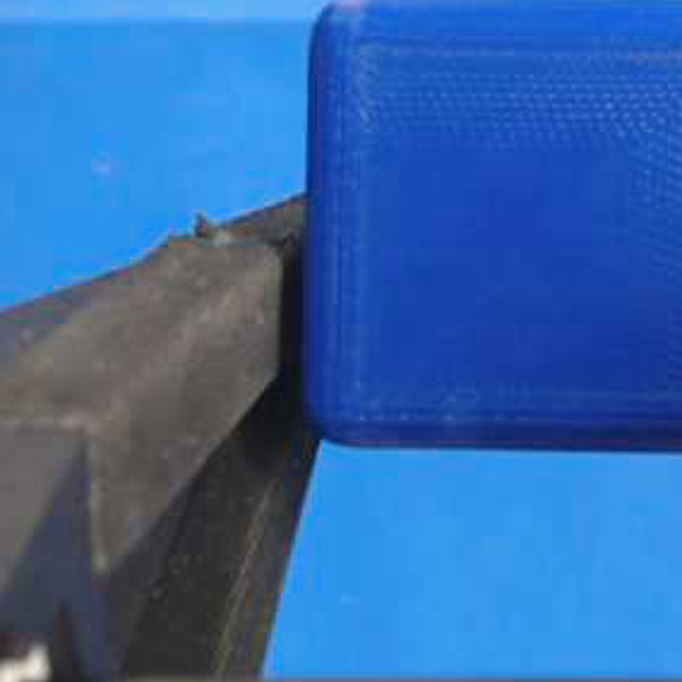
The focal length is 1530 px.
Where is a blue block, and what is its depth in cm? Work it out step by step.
Location: (539, 267)
Edges: (536, 445), (543, 1)
Apparent span = sqrt((543 - 536)**2 + (445 - 1)**2) = 444 px
Actual span ~ 4.0 cm
Distance from the camera = focal length * actual span / apparent span = 1530 * 4.0 / 444 = 13.8 cm
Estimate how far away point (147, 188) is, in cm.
39.6
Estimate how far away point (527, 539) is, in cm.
38.2
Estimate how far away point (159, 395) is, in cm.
11.1
